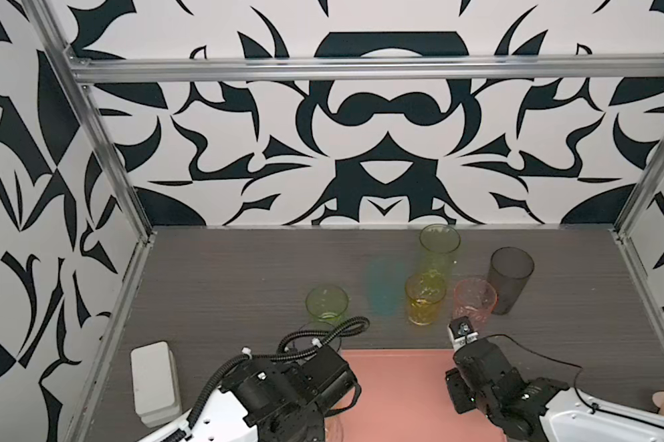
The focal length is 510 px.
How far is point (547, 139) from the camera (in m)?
1.112
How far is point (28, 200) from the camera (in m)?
0.874
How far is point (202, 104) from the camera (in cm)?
102.6
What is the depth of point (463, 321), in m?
0.802
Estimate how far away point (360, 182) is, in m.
1.182
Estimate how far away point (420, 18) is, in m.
0.902
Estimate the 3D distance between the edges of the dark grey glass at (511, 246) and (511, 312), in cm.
15.0
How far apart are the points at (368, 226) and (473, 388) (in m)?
0.646
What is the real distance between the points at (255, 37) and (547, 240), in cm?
82.8
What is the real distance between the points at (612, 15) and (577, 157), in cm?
31.3
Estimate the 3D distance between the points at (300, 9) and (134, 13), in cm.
29.2
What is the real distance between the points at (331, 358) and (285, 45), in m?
0.638
